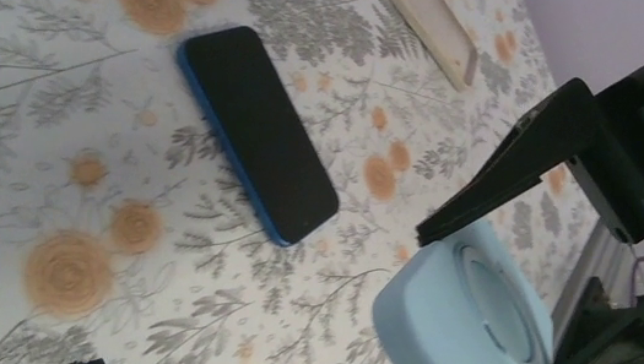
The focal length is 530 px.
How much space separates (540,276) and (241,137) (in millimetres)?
445

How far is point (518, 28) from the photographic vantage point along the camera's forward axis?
0.760 m

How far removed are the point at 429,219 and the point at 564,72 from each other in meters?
0.764

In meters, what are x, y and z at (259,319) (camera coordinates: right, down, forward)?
(-0.039, 0.086, 0.332)

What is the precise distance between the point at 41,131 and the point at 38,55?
4.1 centimetres

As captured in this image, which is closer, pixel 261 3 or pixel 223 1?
pixel 223 1

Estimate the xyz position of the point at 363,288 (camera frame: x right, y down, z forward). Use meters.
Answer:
(0.032, 0.082, 0.404)

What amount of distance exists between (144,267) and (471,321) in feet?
0.606

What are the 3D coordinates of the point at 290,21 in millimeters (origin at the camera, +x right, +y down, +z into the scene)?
(-24, -124, 418)

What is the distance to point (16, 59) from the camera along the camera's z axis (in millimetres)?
270

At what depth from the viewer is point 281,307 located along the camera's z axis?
345 mm

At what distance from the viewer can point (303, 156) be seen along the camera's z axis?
1.246ft

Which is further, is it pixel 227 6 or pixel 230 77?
pixel 227 6

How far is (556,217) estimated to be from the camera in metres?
0.700

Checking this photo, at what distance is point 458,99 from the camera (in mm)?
579

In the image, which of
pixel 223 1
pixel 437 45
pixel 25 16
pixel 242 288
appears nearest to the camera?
pixel 25 16

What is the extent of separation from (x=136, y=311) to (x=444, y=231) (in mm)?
172

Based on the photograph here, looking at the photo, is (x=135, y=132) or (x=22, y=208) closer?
(x=22, y=208)

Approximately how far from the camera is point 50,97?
27.7 centimetres

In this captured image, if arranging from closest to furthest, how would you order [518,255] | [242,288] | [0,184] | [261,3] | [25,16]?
[0,184], [25,16], [242,288], [261,3], [518,255]

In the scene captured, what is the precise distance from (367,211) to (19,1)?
26.9 cm

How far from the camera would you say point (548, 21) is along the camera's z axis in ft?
2.734

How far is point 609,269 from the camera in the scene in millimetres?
783
